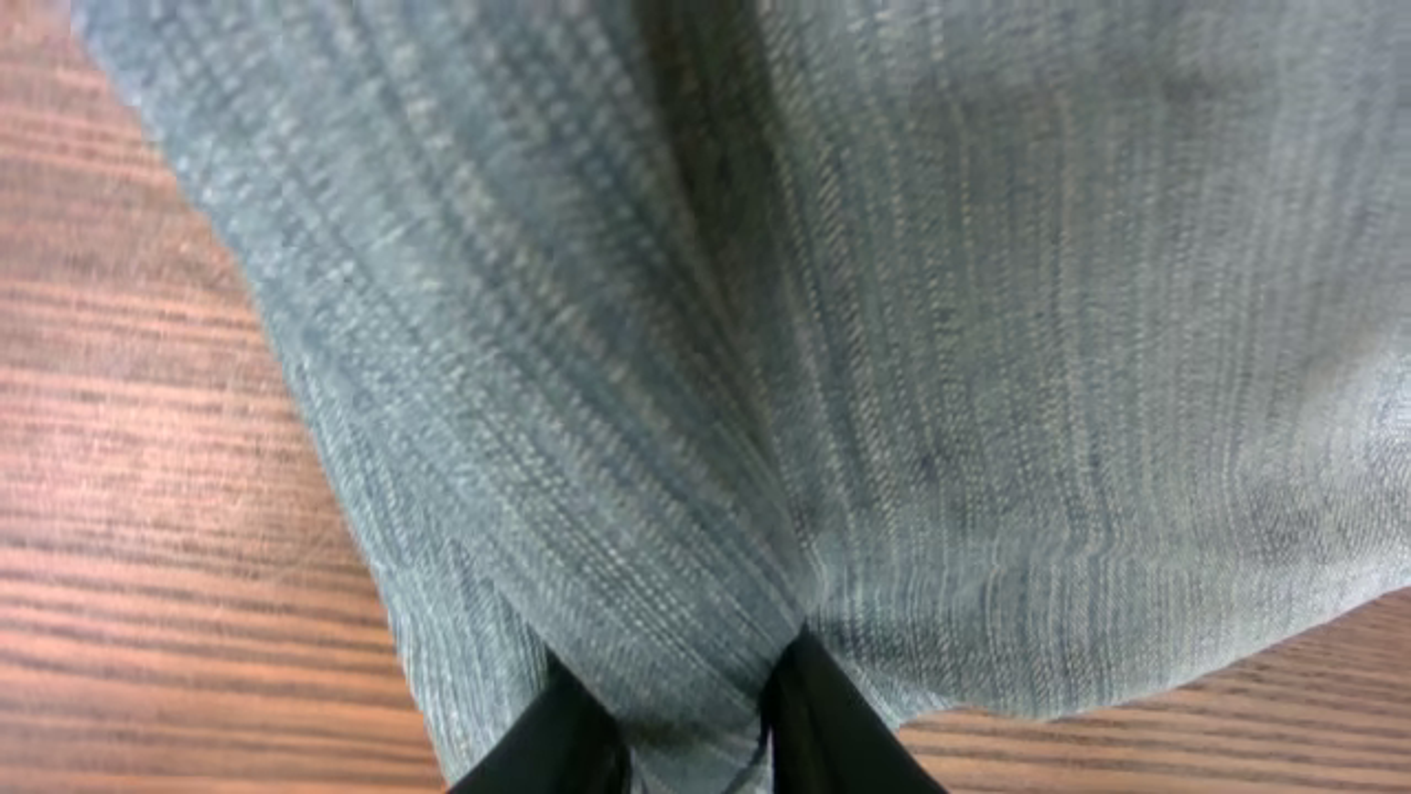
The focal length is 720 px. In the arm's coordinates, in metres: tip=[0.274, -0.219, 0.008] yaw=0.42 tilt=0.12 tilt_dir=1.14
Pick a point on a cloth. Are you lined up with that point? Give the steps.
Cloth: at (841, 318)
Going straight down, the gripper lands at: (700, 651)
Gap right in the picture ≈ 0.019 m
Gap up in the picture ≈ 0.042 m
Picture right, in the arm's axes = (cos(yaw), sin(yaw)) = (cos(0.42), sin(0.42)) = (0.913, 0.408)
Picture up, in the arm's axes = (-sin(yaw), cos(yaw)) = (-0.408, 0.913)
Move = gap right · picture right + gap up · picture up = 0.019 · (0.913, 0.408) + 0.042 · (-0.408, 0.913) = (0.000, 0.046) m
New position = tip + move = (0.274, -0.219) + (0.000, 0.046) = (0.274, -0.173) m
Length of the move = √(0.000² + 0.046²) = 0.046 m
Lined up (within 0.02 m)? 0.046 ≥ 0.02, so no
